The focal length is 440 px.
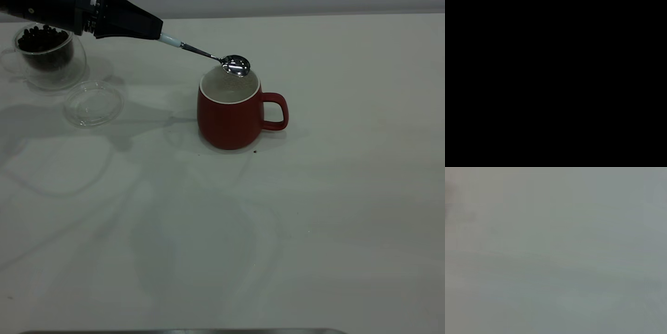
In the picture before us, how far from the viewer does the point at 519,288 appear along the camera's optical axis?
53.3 centimetres

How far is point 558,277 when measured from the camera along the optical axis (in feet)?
1.781

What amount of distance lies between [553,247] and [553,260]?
2.0 centimetres

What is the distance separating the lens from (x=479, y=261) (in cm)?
55.1

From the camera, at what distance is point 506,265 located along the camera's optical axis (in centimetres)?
55.0

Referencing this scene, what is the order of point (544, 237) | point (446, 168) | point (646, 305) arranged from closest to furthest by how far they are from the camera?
1. point (646, 305)
2. point (544, 237)
3. point (446, 168)

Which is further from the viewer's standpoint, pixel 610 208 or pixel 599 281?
pixel 610 208

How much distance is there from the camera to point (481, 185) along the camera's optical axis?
24.34 inches

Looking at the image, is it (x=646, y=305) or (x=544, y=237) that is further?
(x=544, y=237)

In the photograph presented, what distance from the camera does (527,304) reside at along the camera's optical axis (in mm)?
522

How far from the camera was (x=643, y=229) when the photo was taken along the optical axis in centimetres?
58.8

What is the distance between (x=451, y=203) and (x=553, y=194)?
0.432 feet

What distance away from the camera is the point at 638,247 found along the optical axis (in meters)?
0.572

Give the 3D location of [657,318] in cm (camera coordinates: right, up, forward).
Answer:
(12.0, -8.0, 51.7)

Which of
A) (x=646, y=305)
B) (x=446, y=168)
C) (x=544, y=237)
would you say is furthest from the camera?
(x=446, y=168)

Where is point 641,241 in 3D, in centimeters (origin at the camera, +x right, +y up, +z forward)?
(11.1, 1.2, 57.7)

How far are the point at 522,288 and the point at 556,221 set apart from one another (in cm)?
10.8

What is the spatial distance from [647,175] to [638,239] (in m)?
0.113

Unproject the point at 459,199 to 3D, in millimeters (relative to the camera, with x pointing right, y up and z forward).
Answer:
(-125, 65, 603)

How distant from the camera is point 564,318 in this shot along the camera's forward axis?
0.513 meters

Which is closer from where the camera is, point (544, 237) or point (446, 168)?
point (544, 237)

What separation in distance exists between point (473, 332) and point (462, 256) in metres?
0.102

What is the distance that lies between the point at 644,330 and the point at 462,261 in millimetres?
232
